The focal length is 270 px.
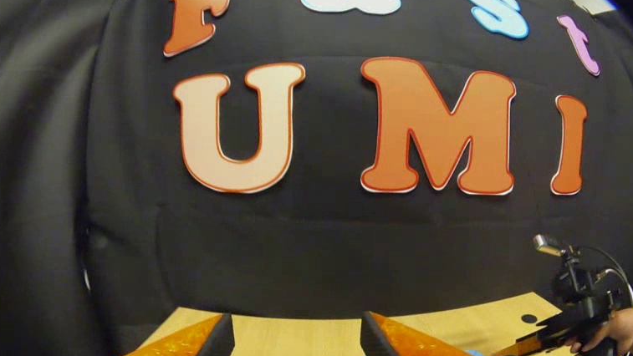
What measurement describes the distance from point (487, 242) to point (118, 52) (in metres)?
1.259

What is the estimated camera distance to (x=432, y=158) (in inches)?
20.35

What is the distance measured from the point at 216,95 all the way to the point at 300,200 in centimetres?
34.6

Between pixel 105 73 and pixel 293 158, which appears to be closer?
pixel 293 158

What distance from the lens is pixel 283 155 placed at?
0.557 metres

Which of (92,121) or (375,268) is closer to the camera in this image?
(375,268)

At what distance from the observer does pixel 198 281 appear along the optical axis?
0.609m

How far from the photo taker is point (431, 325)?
0.522 meters

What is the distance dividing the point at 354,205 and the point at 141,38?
860mm

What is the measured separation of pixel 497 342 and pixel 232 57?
99.2 cm

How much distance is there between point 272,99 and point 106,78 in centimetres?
61.3

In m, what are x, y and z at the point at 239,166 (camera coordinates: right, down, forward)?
(-0.170, -0.030, 0.575)

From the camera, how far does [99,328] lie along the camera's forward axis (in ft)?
1.668

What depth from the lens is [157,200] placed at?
621 millimetres

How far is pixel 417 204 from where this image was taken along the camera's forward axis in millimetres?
538

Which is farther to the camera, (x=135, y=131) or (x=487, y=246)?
(x=135, y=131)

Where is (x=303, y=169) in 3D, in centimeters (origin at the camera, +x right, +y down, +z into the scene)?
(-2.7, -2.1, 55.3)

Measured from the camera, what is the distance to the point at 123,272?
25.21 inches

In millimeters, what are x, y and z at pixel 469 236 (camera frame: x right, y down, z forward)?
(365, 147, 544)

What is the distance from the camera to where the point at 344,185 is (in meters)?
0.547

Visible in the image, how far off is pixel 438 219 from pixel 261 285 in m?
0.452
